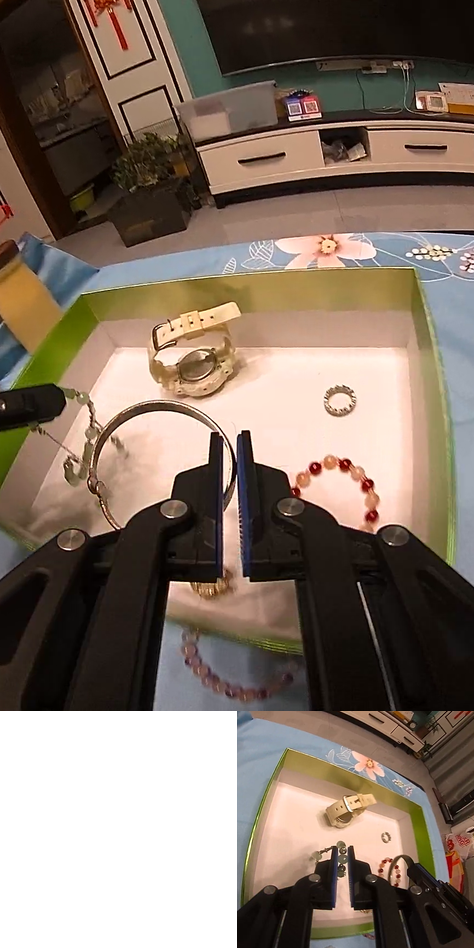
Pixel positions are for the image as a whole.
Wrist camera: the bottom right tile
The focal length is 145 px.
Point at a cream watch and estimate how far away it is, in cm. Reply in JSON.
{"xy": [346, 809], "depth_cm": 19.1}
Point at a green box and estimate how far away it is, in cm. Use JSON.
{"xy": [259, 814], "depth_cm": 11.3}
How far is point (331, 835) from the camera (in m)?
0.223
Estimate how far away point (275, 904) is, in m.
0.062
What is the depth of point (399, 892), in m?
0.072
